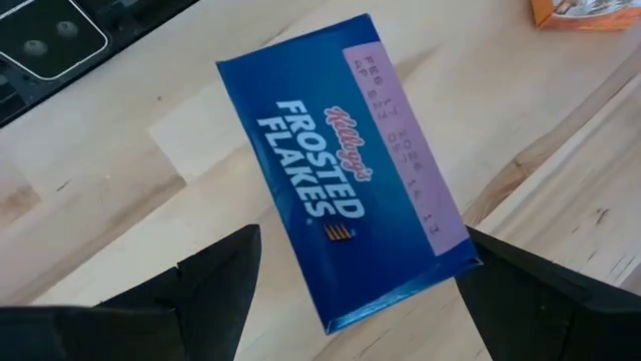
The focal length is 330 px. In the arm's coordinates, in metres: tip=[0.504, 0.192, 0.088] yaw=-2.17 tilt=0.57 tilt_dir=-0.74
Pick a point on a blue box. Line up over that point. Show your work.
Blue box: pixel (379, 237)
Where the gripper would land: (358, 235)
Error right in the picture ≈ -0.002 m
Error up in the picture ≈ -0.001 m
Picture right, in the arm's axes = (cos(yaw), sin(yaw)) = (cos(-2.17), sin(-2.17)) = (-0.564, -0.826)
Picture up, in the arm's axes = (-sin(yaw), cos(yaw)) = (0.826, -0.564)
Move = error right × picture right + error up × picture up = -0.002 × (-0.564, -0.826) + (-0.001) × (0.826, -0.564) = (0.000, 0.002) m
New position = tip + move = (0.504, 0.192) + (0.000, 0.002) = (0.504, 0.194) m
Distance to move = √(0.000² + 0.002²) = 0.002 m
Lined up before the move (within 0.02 m)? 0.002 < 0.02, so yes
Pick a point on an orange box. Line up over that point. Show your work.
Orange box: pixel (573, 16)
Where the gripper would land: (358, 235)
Error right in the picture ≈ 0.161 m
Error up in the picture ≈ 0.147 m
Picture right, in the arm's axes = (cos(yaw), sin(yaw)) = (cos(-2.17), sin(-2.17)) = (-0.564, -0.826)
Picture up, in the arm's axes = (-sin(yaw), cos(yaw)) = (0.826, -0.564)
Move = error right × picture right + error up × picture up = 0.161 × (-0.564, -0.826) + 0.147 × (0.826, -0.564) = (0.031, -0.216) m
New position = tip + move = (0.504, 0.192) + (0.031, -0.216) = (0.535, -0.024) m
Distance to move = √(0.031² + (-0.216)²) = 0.218 m
Lined up before the move (within 0.02 m)? 0.218 ≥ 0.02, so no
